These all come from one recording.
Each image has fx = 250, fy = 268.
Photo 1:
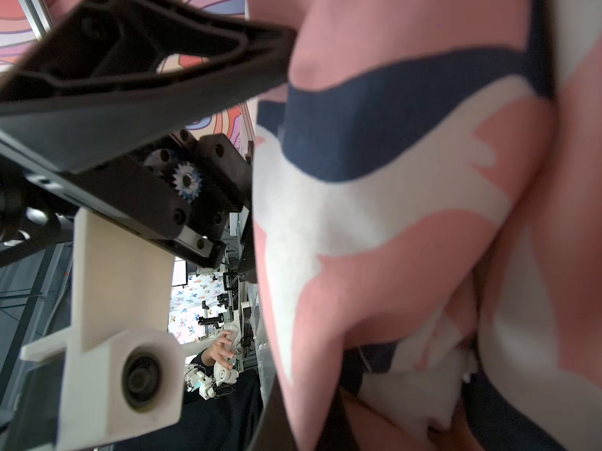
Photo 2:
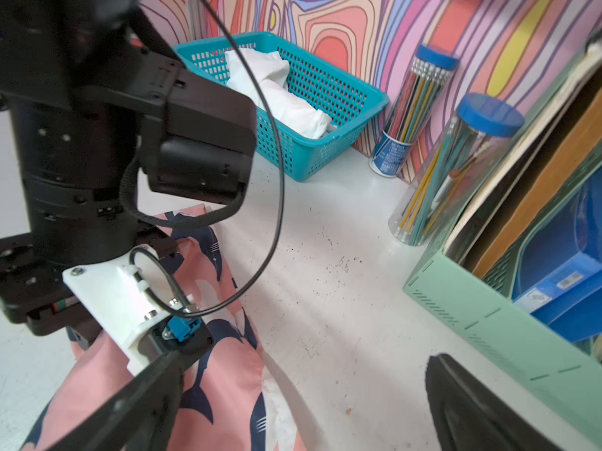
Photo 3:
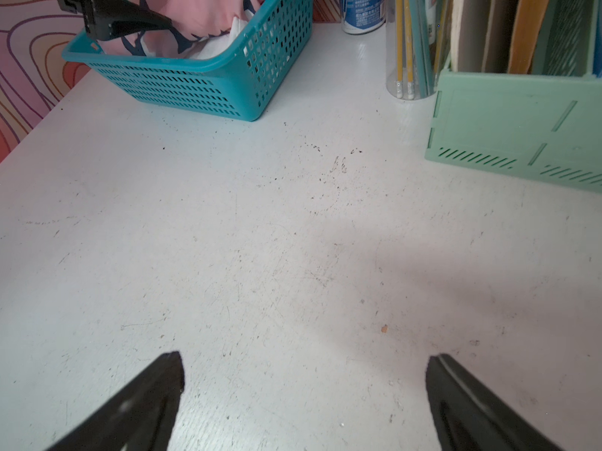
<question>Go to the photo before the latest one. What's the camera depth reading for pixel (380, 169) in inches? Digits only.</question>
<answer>20</answer>
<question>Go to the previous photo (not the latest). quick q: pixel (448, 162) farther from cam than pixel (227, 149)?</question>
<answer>yes</answer>
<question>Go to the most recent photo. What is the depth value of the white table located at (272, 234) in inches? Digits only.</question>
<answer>11</answer>
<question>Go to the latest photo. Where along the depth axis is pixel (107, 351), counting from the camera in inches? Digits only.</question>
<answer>11</answer>
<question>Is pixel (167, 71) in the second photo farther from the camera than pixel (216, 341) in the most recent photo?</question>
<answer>no</answer>
